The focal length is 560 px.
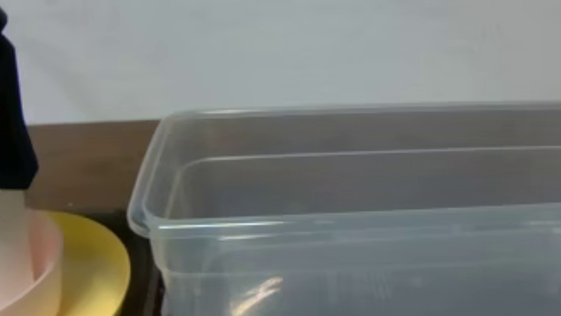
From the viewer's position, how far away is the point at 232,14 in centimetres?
57.3

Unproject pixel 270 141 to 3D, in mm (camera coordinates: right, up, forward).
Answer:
(-6, 10, 360)

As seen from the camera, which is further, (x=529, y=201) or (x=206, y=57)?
(x=206, y=57)

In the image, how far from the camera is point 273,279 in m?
0.277

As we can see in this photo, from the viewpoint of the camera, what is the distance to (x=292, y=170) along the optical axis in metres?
0.367

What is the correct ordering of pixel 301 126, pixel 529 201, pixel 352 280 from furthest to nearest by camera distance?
pixel 529 201 → pixel 301 126 → pixel 352 280

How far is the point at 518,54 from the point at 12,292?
1.755 ft

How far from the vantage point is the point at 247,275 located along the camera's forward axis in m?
0.274

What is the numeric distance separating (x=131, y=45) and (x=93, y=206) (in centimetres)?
19.5

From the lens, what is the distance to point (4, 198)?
1.008ft

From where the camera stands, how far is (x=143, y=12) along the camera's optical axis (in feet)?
1.870

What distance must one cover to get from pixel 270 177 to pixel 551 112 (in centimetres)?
19.5

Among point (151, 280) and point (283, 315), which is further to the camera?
point (151, 280)

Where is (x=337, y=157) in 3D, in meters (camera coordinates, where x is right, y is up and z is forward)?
(0.038, 0.000, 0.368)

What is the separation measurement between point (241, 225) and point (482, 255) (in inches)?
4.90

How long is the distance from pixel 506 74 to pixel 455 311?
394 millimetres

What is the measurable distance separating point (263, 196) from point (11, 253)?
5.89 inches

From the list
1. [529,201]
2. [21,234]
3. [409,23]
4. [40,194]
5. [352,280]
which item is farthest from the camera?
[409,23]

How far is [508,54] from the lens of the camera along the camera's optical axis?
0.601m

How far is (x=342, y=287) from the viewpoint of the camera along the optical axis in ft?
0.927

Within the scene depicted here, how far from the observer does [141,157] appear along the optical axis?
21.39 inches

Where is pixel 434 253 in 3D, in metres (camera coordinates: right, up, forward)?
(0.078, -0.048, 0.272)

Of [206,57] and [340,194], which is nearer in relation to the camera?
[340,194]
